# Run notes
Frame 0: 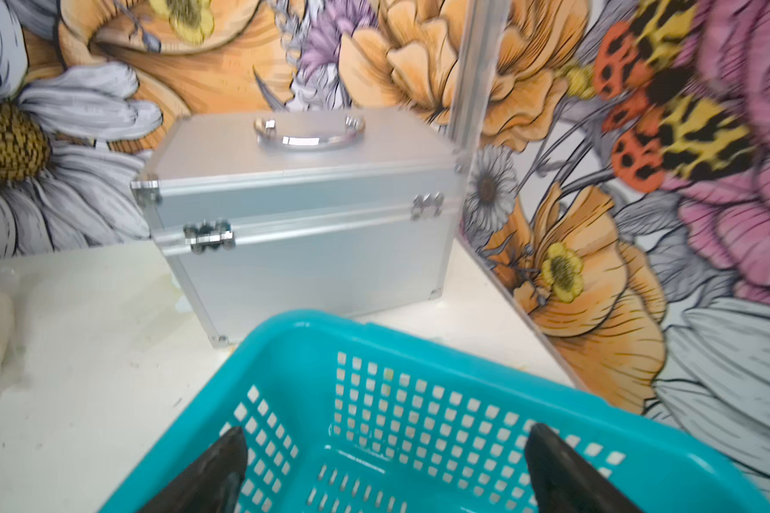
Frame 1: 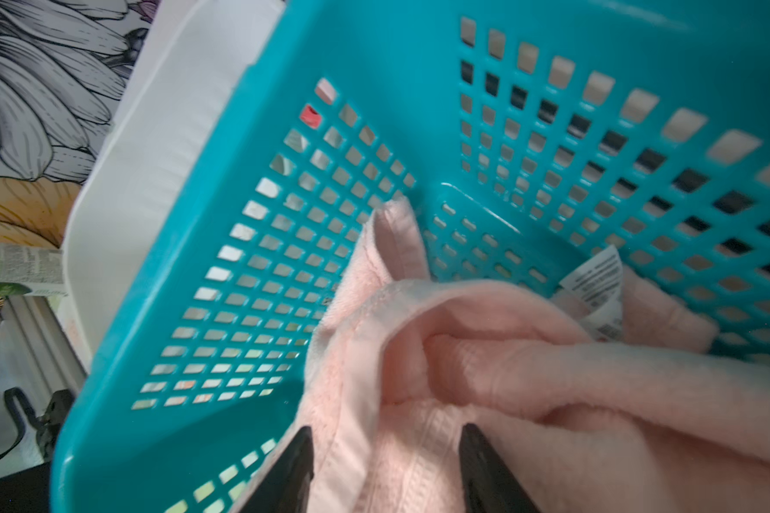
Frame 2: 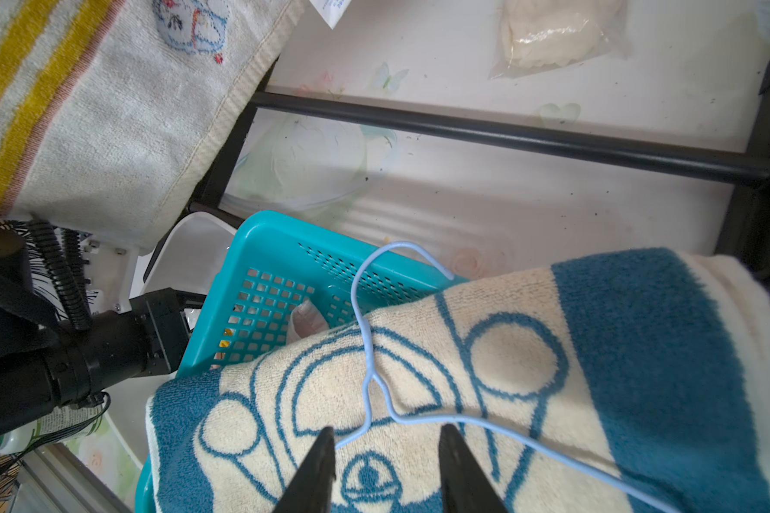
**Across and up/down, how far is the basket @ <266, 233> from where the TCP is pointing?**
10.4 centimetres to the left, then 0.4 centimetres up.

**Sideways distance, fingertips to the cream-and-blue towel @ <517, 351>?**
6.2 centimetres to the right.

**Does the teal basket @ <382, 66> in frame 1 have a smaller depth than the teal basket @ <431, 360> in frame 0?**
Yes.

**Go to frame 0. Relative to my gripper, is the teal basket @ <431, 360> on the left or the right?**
Right.

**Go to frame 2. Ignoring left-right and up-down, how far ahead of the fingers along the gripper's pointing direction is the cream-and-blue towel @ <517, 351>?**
About 4.7 centimetres.

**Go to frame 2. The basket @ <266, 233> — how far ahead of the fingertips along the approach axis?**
About 17.0 centimetres.

